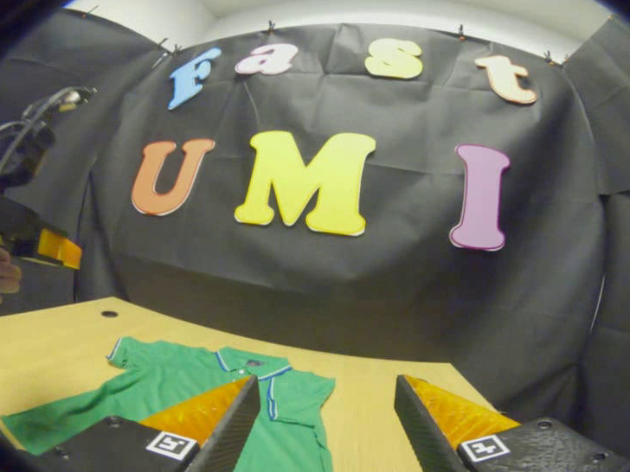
Operator: Is the surface at (344,423) farther from the camera than the surface at (311,341), or is it the other way around? Answer in JSON.
Robot: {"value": "surface at (311,341)"}
Operator: Give me the depth of the surface at (163,226). In cm, please. Answer in JSON.
Robot: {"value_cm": 75.2}
Operator: distance camera the surface at (258,358)
In cm, please. Answer in JSON.
Robot: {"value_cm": 56.8}
Operator: Distance of the surface at (521,274) from the lens in cm? Answer in JSON.
Robot: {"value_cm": 55.1}
Operator: Estimate how far from the lens the surface at (247,354) is. In cm, please. Answer in JSON.
Robot: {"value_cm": 58.1}
Operator: how far is the surface at (521,274) from the surface at (247,354) in real life
In cm, please. Answer in JSON.
Robot: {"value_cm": 71.6}
Operator: The surface at (311,341) from the surface at (163,226), distance in cm? Answer in JSON.
Robot: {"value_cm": 57.6}
Operator: Tell me the distance between the camera and the surface at (494,147). In cm, please. Answer in JSON.
Robot: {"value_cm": 61.4}
